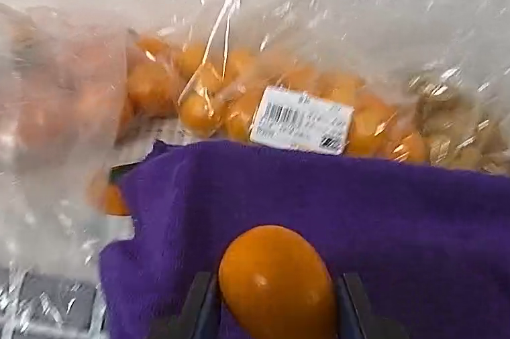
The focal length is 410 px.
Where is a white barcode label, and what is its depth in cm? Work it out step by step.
Pixel: (292, 121)
Edge pixels: (256, 112), (346, 134)
Apparent size = √((346 − 256)² + (134 − 112)²) = 93 px
Actual size ≈ 5.7 cm
Depth = focal length × actual size / apparent size = 410 × 5.7 / 93 = 25.1 cm
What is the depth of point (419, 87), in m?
0.288
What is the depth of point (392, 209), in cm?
21.9
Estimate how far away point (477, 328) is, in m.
0.186
